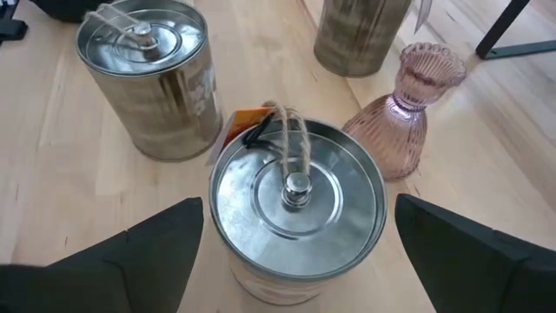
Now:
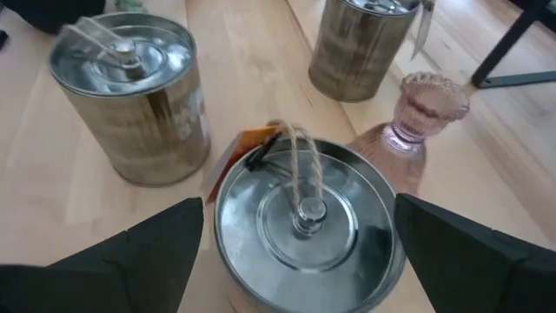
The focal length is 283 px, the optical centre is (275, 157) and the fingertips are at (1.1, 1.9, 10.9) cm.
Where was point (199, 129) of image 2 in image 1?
[212, 105]
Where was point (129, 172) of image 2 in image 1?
[150, 148]
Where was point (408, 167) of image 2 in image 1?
[410, 135]
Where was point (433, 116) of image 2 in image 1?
[430, 84]
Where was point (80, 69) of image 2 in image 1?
[102, 51]
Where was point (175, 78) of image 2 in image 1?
[190, 57]
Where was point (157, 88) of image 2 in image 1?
[173, 67]
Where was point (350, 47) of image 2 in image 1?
[353, 22]
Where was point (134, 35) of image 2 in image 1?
[149, 18]
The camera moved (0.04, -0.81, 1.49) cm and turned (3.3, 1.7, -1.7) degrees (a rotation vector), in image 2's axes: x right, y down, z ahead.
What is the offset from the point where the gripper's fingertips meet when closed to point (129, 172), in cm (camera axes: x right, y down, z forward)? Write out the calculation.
Same point in image 1: (150, 148)
Lens distortion: small
Without the rotation = (150, 148) rotated by (-3.3, -1.7, 1.7) degrees = (140, 160)
Shift in y = 160 - 172 = -12 px
Pixels from centre = 160 - 157 = 3 px
Depth = (focal length × move down - pixels from centre × move ahead) / shift = (283 × (-0.81) - 3 × 1.49) / (-12) = (-229.23 - 4.47) / (-12) = -233.7 / (-12) = 19.5 cm
Right of the camera = (x - centre x) × depth / focal length = (129 - 275) × 19.5 / 283 = -10.1 cm
Down from the camera = (y - centre y) × depth / focal length = (172 - 157) × 19.5 / 283 = 1.0 cm
From the fingertips = (right, down, depth) - fingertips = (-10.1, 1.0, 19.5) - (1.1, 1.9, 10.9) = (-11.2, -0.9, 8.6) cm
Between the fingers? no
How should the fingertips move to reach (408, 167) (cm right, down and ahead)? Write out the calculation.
Same point in image 1: (410, 135)
Lens distortion: small
Without the rotation = (410, 135) rotated by (-3.3, -1.7, 1.7) degrees = (400, 155)
Shift in y = 155 - 167 = -12 px
Pixels from centre = 155 - 157 = -2 px
Depth = (focal length × move down - pixels from centre × move ahead) / shift = (283 × (-0.81) - (-2) × 1.49) / (-12) = (-229.23 - (-2.98)) / (-12) = -226.25 / (-12) = 18.9 cm
Right of the camera = (x - centre x) × depth / focal length = (408 - 275) × 18.9 / 283 = 8.9 cm
Down from the camera = (y - centre y) × depth / focal length = (167 - 157) × 18.9 / 283 = 0.7 cm
From the fingertips = (right, down, depth) - fingertips = (8.9, 0.7, 18.9) - (1.1, 1.9, 10.9) = (7.8, -1.2, 8.0) cm
Between the fingers? no
